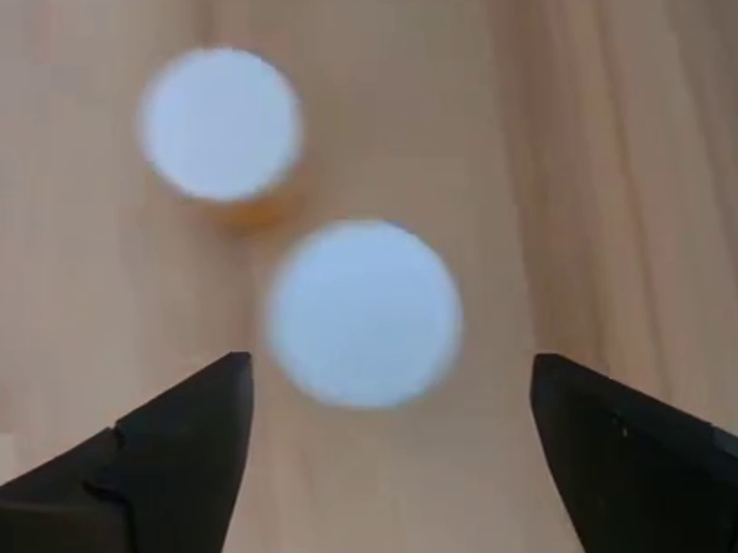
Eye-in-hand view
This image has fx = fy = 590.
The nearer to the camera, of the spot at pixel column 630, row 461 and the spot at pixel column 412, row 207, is the spot at pixel column 630, row 461.
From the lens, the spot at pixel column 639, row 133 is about 251mm away.
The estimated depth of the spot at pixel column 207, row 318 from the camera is 223mm.
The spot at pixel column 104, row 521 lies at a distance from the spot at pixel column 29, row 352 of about 192mm.
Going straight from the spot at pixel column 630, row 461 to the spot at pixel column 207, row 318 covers 174mm.
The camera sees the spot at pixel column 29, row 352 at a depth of 215mm.
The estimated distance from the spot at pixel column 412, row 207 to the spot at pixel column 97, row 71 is 137mm.
